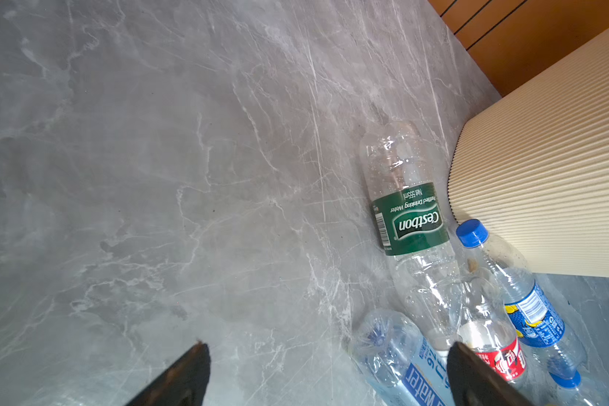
If this photo were rotated a quarter turn anticlockwise, which part would the blue-capped bottle near (x=545, y=333) end up in, top or bottom?
top

If this photo were printed on thin paper and viewed from the printed side, on which side would the blue-capped bottle near (x=545, y=333) be: right or left?
right

